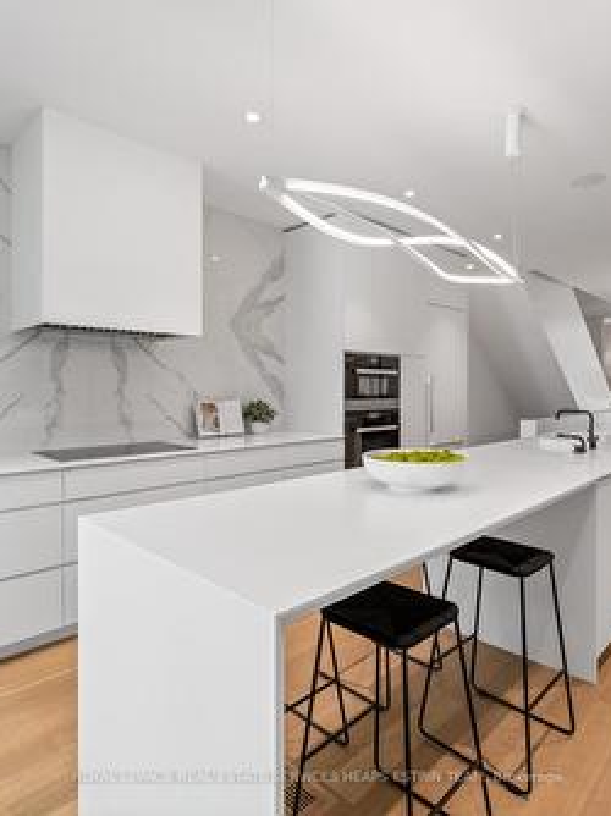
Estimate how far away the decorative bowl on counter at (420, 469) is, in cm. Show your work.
Edge pixels: (362, 466), (464, 466)
Physical span ≈ 33.7 cm
Span in pixels = 464 − 362 = 102 px
Focal length ≈ 540 px
Distance from the camera = focal length × physical span / span in pixels = 540 × 33.7 / 102 = 178.4 cm
